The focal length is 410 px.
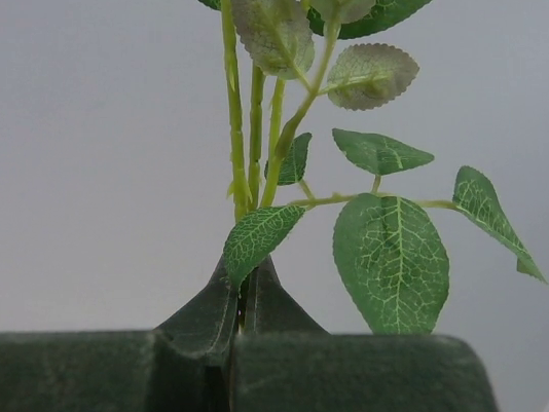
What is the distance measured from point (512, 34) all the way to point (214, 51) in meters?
0.33

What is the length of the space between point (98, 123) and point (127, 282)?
0.19m

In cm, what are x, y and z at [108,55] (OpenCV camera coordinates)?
(-17.2, -15.6, 41.3)

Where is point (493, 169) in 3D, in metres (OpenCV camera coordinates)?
(0.265, -0.045, 0.490)

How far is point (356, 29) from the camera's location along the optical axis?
0.12 meters

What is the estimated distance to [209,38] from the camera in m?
0.42

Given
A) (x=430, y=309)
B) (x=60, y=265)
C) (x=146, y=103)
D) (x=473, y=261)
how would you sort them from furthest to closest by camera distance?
(x=473, y=261)
(x=60, y=265)
(x=146, y=103)
(x=430, y=309)

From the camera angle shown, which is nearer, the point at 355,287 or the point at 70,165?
the point at 355,287

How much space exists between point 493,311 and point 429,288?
1.729 ft

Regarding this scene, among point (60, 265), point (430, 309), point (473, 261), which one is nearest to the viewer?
point (430, 309)

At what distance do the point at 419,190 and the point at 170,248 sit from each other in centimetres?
30.7

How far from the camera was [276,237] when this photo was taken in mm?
109

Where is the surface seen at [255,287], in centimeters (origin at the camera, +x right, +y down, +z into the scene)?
(-0.5, 2.1, 10.6)

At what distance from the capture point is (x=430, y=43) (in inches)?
17.60

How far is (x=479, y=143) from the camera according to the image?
1.577ft

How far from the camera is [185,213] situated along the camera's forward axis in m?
0.47

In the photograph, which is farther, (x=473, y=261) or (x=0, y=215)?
(x=473, y=261)

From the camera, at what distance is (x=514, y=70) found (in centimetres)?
46.4

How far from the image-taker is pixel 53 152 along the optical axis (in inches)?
17.04

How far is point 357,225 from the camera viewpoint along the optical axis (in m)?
0.11

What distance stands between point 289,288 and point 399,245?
0.41 metres

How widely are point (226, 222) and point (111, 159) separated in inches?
5.77

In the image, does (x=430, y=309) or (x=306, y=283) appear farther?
(x=306, y=283)
